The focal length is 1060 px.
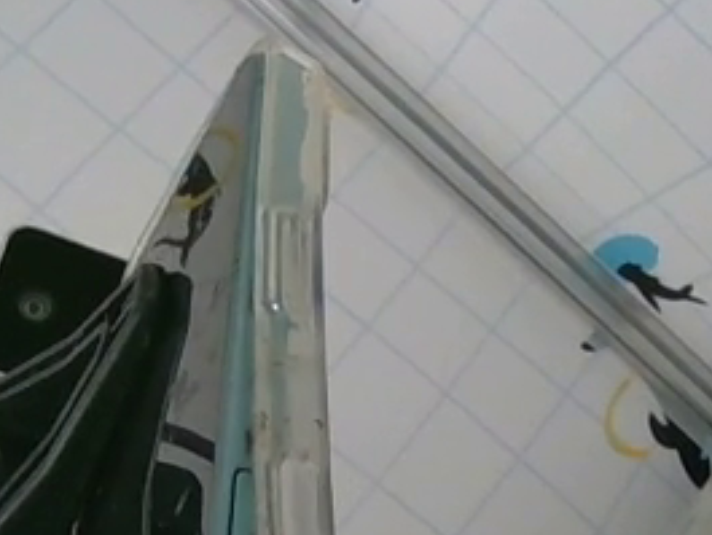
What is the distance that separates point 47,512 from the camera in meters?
0.177

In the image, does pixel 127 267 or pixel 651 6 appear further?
pixel 651 6

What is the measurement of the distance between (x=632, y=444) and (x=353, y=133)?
0.349 m

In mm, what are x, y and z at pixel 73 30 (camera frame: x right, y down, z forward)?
(-210, -174, 837)

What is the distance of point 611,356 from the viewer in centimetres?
89.1

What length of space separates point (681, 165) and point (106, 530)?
0.623 meters

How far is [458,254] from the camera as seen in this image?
0.874 meters

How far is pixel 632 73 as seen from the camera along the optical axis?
27.53 inches

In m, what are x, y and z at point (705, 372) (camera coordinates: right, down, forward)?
(0.299, 0.089, 0.880)

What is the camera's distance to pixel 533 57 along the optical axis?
29.63 inches

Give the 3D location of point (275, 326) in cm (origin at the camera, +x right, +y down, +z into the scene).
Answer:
(-1.0, 0.8, 13.7)

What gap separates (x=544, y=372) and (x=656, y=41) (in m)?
0.307

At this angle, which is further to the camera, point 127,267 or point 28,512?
point 127,267

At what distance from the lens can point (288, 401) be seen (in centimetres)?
13.0

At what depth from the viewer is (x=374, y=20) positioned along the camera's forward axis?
0.840m

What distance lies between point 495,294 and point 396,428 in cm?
14.4

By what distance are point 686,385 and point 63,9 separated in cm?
57.8

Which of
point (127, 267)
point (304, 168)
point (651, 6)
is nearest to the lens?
point (304, 168)

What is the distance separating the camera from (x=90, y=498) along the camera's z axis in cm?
18.1

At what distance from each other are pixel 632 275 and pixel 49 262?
25.90 inches

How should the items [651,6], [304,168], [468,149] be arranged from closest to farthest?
1. [304,168]
2. [651,6]
3. [468,149]

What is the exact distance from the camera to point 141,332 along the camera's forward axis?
171mm
